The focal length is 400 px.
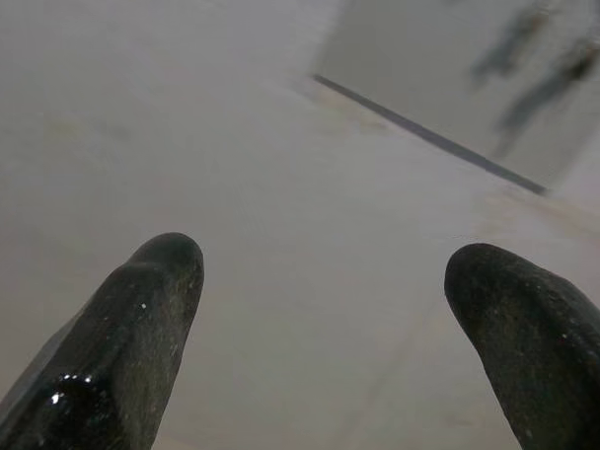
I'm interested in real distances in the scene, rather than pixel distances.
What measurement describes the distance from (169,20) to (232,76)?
0.085m

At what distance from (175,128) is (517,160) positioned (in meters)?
0.388

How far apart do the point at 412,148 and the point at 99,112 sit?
14.29 inches

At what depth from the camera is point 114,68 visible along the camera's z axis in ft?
1.462

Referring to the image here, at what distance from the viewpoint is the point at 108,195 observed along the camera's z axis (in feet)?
1.684

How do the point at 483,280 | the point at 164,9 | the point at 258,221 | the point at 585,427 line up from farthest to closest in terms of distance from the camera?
the point at 258,221 > the point at 164,9 > the point at 483,280 > the point at 585,427

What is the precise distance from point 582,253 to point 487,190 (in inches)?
5.80

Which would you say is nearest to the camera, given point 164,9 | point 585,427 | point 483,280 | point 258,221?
point 585,427

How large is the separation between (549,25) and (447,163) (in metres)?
0.158

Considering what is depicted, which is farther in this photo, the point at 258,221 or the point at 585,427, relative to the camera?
the point at 258,221

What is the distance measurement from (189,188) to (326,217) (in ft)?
0.561

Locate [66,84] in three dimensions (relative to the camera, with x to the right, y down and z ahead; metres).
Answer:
(-0.266, -0.160, 0.458)

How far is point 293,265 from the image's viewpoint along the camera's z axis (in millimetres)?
529

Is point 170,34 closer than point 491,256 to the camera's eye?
No

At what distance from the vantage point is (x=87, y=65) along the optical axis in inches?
17.58

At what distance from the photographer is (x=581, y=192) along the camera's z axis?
1.491 feet

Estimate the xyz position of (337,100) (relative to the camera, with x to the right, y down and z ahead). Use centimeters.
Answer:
(4.2, -13.5, 43.6)

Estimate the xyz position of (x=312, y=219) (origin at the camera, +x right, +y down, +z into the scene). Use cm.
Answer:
(1.6, -0.7, 49.9)

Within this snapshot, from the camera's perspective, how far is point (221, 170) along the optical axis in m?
0.483

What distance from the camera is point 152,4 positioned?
0.416m

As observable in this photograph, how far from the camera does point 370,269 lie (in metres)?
0.521

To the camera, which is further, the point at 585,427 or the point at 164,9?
the point at 164,9

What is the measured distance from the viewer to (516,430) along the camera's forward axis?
7.8 cm
